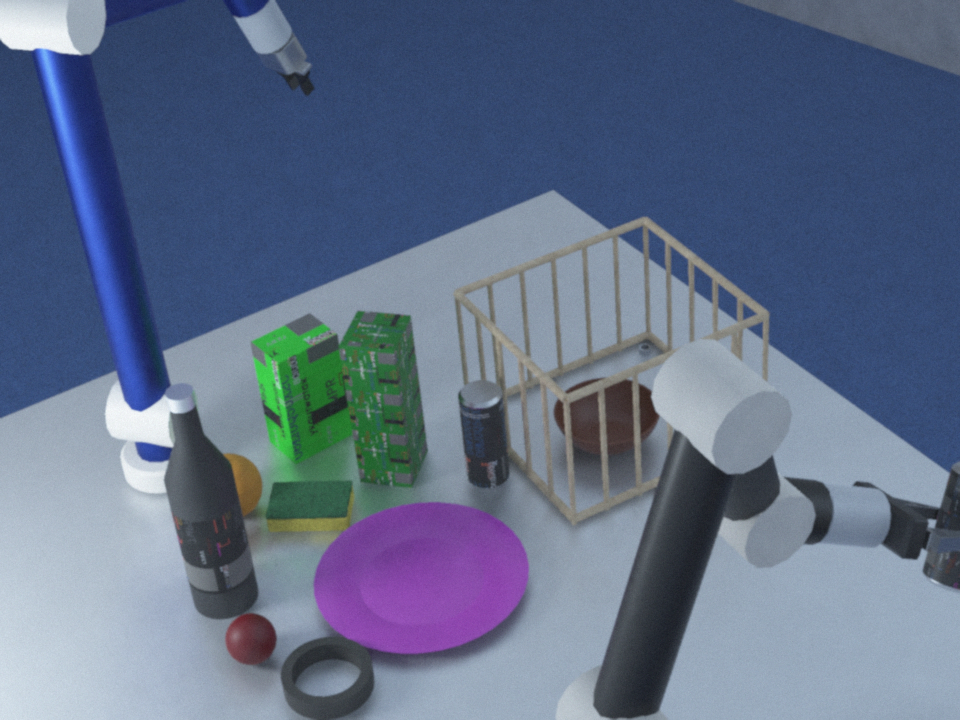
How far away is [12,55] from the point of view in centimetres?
527.8

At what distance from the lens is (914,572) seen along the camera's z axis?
6.593 ft

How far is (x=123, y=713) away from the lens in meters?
1.935

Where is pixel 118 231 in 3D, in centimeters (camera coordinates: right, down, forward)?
(-40.9, -14.5, 201.8)

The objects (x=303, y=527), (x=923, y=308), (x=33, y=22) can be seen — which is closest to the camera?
(x=33, y=22)

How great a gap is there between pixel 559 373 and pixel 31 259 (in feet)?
7.768

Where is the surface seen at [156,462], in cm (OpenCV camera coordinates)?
(-40.3, 12.8, 221.9)

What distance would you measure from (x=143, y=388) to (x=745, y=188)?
98.27 inches

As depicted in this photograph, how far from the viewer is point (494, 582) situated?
2.039 meters

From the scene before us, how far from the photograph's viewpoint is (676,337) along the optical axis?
7.871 feet

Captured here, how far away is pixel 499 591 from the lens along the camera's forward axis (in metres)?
2.023

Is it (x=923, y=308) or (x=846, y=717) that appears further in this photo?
(x=923, y=308)

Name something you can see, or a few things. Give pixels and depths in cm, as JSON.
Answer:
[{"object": "sponge", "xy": [310, 506], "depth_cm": 214.2}]

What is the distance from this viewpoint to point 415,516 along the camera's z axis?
2.135 m

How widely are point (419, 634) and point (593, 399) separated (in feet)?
1.446

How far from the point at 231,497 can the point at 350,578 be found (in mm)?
192

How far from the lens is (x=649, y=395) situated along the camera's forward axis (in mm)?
2240

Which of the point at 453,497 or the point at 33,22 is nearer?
the point at 33,22
